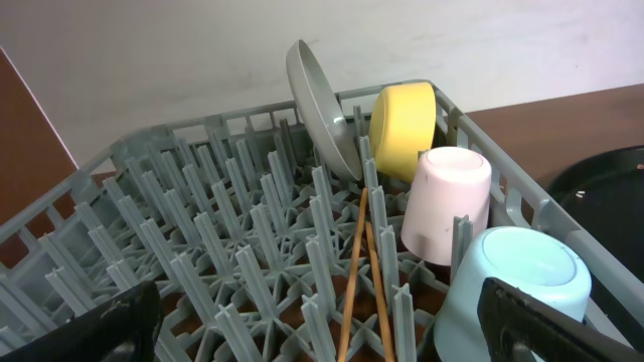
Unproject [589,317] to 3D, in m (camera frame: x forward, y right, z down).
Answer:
(0.184, 0.152, 0.077)

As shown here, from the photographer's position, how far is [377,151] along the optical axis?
364 millimetres

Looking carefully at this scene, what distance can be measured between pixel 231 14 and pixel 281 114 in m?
0.18

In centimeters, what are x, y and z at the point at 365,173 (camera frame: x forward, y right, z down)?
(39.9, 5.3, -1.0)

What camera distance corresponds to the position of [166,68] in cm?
57.7

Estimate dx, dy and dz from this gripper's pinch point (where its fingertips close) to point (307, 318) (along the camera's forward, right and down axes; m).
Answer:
(0.101, -0.008, 0.048)

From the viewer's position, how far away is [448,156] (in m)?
0.27

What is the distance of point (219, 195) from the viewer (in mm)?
373

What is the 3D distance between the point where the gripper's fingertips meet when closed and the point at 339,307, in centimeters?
19.6

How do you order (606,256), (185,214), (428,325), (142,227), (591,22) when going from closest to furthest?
(606,256)
(428,325)
(142,227)
(185,214)
(591,22)

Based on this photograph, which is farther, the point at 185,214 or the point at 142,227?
the point at 185,214

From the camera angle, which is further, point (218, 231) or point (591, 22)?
point (591, 22)

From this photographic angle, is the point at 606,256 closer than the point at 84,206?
Yes

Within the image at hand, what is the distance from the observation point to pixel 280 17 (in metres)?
0.53

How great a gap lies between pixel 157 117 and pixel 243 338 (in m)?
0.54

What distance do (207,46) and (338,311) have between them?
49.0 centimetres

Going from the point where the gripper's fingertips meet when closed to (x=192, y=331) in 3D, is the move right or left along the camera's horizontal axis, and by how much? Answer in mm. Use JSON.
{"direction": "left", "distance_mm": 115}

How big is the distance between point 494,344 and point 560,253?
0.399 ft

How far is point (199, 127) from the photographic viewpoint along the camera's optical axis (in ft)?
1.79

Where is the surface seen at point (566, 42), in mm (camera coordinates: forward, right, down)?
(537, 405, -232)

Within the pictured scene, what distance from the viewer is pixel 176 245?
377 millimetres

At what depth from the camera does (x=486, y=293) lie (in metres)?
0.09

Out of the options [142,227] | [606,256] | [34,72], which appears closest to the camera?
[606,256]

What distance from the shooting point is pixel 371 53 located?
55.4cm

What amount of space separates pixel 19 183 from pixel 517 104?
88.1 centimetres

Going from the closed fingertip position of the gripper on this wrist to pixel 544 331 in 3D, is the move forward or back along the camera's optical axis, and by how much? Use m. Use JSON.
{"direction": "back", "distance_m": 0.027}

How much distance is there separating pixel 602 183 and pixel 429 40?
0.33 metres
